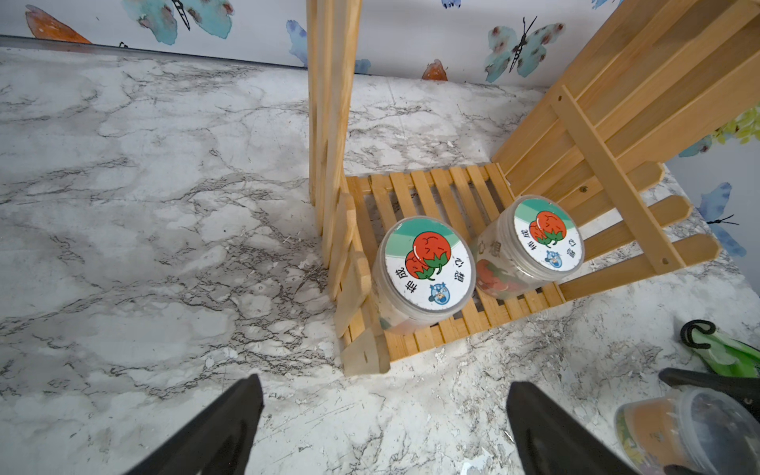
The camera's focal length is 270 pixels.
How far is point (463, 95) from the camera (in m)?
0.49
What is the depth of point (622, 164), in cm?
27.1
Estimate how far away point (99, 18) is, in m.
0.34
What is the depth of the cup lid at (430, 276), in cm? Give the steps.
Real size ~ 7.6 cm
Edges: (422, 216), (436, 312)
Size in pixels = sqrt((436 - 422)**2 + (312 - 216)**2) = 97 px
Depth = focal length * real size / size in pixels = 270 * 7.6 / 97 = 21.2 cm
